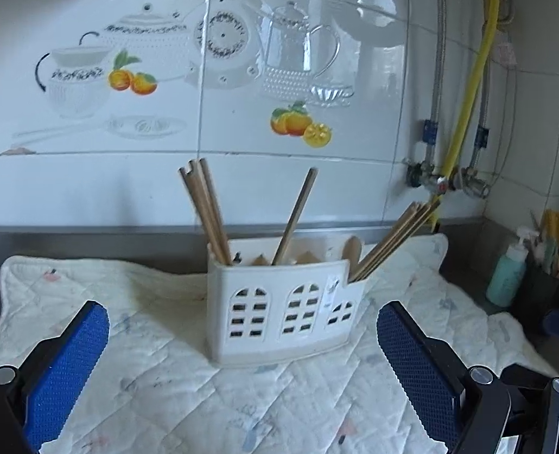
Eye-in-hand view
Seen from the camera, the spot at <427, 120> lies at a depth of 51.8 centimetres.
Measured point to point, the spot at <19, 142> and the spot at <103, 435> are 38.2 centimetres apart.
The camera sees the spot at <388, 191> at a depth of 57.5 centimetres.
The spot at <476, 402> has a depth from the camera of 6.2 centimetres.
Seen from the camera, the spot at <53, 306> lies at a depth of 39.1 centimetres.
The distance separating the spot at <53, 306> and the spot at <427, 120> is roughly 66.3 centimetres.
